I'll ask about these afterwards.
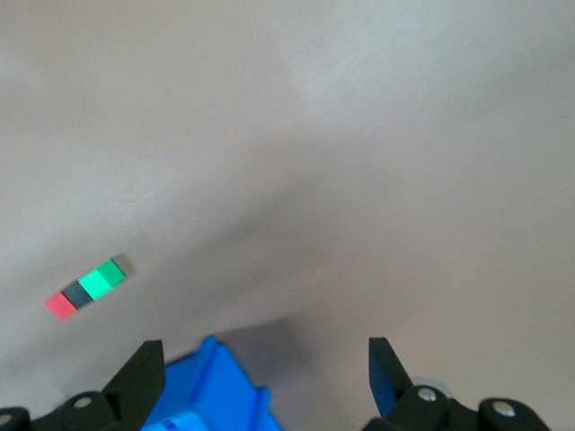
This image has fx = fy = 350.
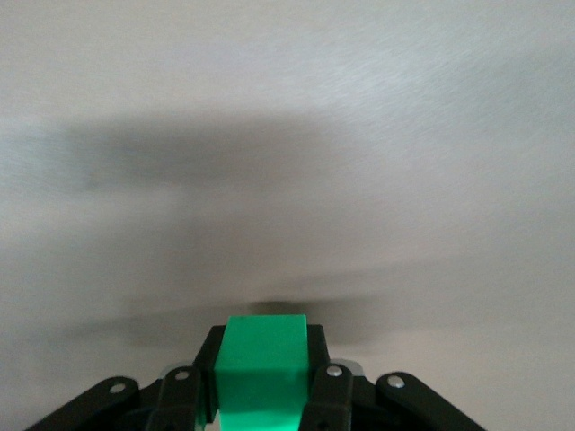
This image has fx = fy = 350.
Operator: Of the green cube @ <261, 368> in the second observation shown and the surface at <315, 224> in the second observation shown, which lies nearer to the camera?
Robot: green cube @ <261, 368> in the second observation shown
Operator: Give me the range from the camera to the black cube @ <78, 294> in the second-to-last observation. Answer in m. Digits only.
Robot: 0.492
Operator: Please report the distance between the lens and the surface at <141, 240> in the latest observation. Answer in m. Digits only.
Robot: 0.163
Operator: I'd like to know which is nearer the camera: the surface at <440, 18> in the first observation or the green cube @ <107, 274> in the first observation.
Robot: surface at <440, 18> in the first observation
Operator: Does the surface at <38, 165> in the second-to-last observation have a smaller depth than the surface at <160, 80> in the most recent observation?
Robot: No.
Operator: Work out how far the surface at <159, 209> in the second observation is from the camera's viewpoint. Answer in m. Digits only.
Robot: 0.159
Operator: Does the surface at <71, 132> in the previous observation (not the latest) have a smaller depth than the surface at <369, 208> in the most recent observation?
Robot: No.
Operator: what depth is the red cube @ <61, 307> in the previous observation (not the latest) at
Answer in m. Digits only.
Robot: 0.490
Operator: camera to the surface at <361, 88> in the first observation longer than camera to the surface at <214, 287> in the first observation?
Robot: No.
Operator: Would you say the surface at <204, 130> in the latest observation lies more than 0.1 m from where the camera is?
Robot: Yes.
